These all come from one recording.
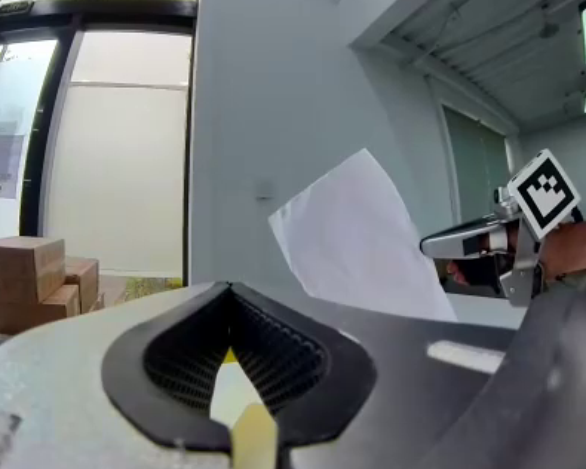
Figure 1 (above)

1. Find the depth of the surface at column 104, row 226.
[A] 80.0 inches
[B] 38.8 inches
B
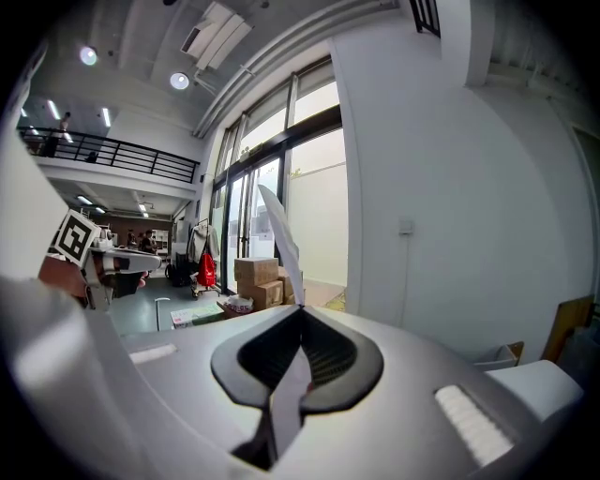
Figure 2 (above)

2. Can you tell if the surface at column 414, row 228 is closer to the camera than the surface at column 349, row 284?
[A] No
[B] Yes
B
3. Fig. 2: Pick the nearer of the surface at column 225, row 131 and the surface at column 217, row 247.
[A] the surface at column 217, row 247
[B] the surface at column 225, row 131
A
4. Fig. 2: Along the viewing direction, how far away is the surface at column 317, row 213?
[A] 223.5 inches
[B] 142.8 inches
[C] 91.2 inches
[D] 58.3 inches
D
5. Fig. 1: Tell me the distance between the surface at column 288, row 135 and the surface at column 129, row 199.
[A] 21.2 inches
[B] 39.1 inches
B
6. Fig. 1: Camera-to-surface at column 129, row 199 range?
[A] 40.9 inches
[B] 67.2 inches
A
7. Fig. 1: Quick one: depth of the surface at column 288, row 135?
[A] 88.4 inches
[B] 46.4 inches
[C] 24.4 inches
B
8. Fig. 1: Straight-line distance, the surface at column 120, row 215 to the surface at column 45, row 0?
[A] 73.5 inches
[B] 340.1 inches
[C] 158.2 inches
A
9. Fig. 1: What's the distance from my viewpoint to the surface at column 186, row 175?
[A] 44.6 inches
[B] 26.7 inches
A
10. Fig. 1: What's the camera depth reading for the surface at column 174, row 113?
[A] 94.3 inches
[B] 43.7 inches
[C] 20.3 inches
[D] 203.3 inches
B
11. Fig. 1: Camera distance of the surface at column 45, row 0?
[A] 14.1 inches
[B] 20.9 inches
A
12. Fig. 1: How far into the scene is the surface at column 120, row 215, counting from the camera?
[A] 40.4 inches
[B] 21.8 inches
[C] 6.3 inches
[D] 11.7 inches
A
